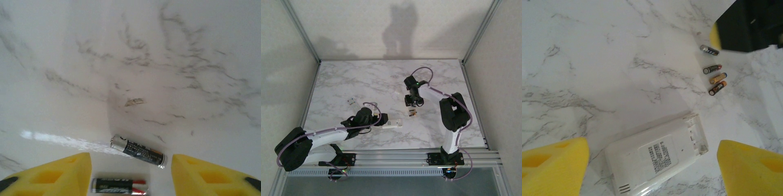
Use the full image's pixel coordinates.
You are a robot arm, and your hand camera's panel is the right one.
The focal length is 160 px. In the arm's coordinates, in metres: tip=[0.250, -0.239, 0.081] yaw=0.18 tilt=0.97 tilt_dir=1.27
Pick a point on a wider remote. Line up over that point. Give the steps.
Wider remote: pixel (656, 157)
Where the gripper would land: (617, 146)
Offset right in the image: about 0.039 m
Offset up in the image: about -0.009 m
Image right, in the arm's axes = (cos(yaw), sin(yaw)) = (cos(0.18), sin(0.18)) = (0.984, 0.179)
Image up, in the arm's axes = (-sin(yaw), cos(yaw)) = (-0.179, 0.984)
Move = offset right * image right + offset up * image up = 0.039 * (0.984, 0.179) + (-0.009) * (-0.179, 0.984) = (0.040, -0.002) m
Goal = tip + move = (0.250, -0.239) + (0.040, -0.002) = (0.290, -0.241) m
Length of the move = sqrt(0.040^2 + (-0.002)^2) = 0.040 m
Already lined up (within 0.02 m)? 0.040 >= 0.02, so no
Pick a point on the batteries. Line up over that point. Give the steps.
Batteries: pixel (718, 77)
Where the gripper would land: (617, 146)
Offset right in the image: about 0.164 m
Offset up in the image: about 0.109 m
Image right, in the arm's axes = (cos(yaw), sin(yaw)) = (cos(0.18), sin(0.18)) = (0.984, 0.179)
Image up, in the arm's axes = (-sin(yaw), cos(yaw)) = (-0.179, 0.984)
Move = offset right * image right + offset up * image up = 0.164 * (0.984, 0.179) + 0.109 * (-0.179, 0.984) = (0.142, 0.137) m
Goal = tip + move = (0.250, -0.239) + (0.142, 0.137) = (0.392, -0.102) m
Length of the move = sqrt(0.142^2 + 0.137^2) = 0.197 m
Already lined up (within 0.02 m)? 0.197 >= 0.02, so no
